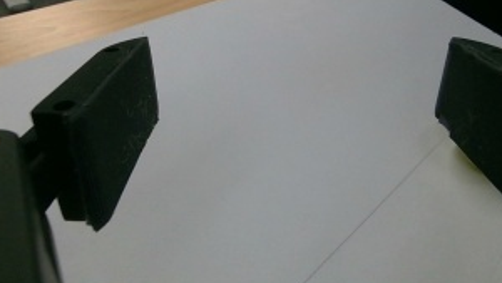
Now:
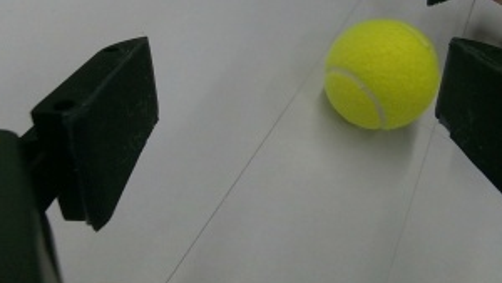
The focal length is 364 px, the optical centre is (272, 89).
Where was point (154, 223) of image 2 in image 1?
[358, 189]
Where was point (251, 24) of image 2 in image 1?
[411, 94]
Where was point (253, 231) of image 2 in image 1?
[412, 211]
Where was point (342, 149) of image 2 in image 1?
[468, 184]
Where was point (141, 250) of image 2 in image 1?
[352, 199]
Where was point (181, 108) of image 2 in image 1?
[370, 133]
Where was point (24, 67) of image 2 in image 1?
[286, 90]
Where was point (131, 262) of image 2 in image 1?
[347, 203]
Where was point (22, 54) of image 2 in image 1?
[285, 83]
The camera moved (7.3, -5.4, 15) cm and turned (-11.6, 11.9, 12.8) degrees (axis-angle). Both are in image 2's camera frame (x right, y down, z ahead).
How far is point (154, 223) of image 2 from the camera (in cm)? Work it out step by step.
Match in image 1: (358, 189)
Lens distortion: small
Without the rotation = (358, 189) rotated by (11.6, -11.9, -12.8) degrees = (291, 100)
Disparity in x = 291 - 154 = 137 px
Pixels from centre = 291 - 272 = 19 px
Depth = (focal length * move right - pixels from centre * move ahead) / disparity = (364 * 7.3 - 19 * 15) / 137 = (2657.2 - 285) / 137 = 2372.2 / 137 = 17.3 cm
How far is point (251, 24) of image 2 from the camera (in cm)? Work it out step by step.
Match in image 1: (411, 94)
Lens distortion: small
Without the rotation = (411, 94) rotated by (11.6, -11.9, -12.8) degrees = (322, 0)
Disparity in x = 322 - 251 = 71 px
Pixels from centre = 322 - 272 = 50 px
Depth = (focal length * move right - pixels from centre * move ahead) / disparity = (364 * 7.3 - 50 * 15) / 71 = (2657.2 - 750) / 71 = 1907.2 / 71 = 26.9 cm
